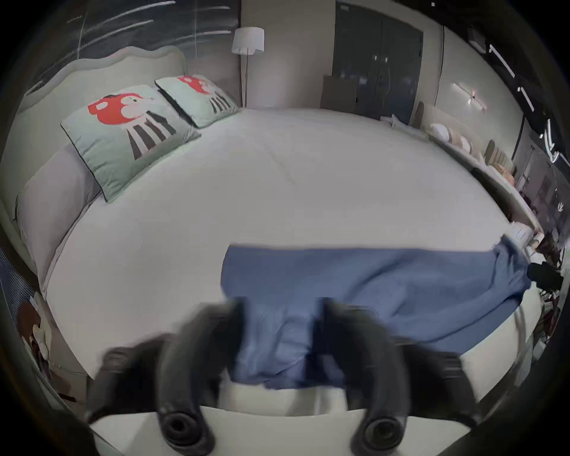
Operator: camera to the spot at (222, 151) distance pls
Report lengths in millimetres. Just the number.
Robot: 408
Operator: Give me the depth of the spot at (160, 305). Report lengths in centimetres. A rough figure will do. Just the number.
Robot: 14
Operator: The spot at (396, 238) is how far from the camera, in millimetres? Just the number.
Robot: 211
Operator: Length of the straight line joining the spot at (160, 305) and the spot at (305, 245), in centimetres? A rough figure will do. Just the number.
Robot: 19
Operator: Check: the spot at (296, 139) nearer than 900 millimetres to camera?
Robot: Yes.
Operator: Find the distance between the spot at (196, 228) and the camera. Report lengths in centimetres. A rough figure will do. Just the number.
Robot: 22
